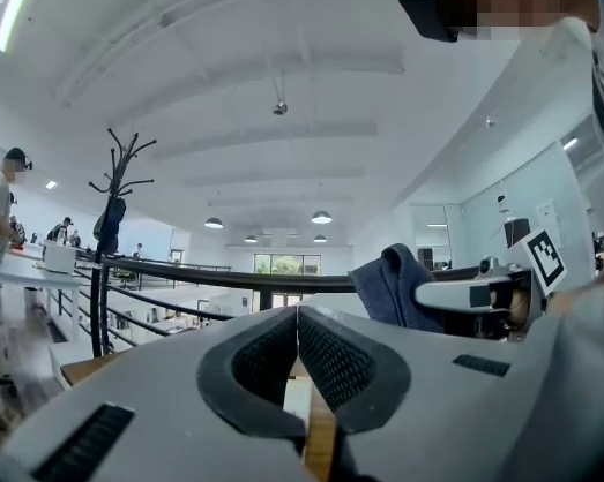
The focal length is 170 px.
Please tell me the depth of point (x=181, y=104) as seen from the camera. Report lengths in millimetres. 2552mm.
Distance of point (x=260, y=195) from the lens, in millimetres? 6042mm.
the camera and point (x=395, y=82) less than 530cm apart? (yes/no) Yes.
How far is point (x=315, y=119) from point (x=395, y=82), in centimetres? 186.7cm.
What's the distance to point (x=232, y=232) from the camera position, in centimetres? 729.7cm.
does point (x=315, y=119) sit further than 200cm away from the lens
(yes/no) Yes.
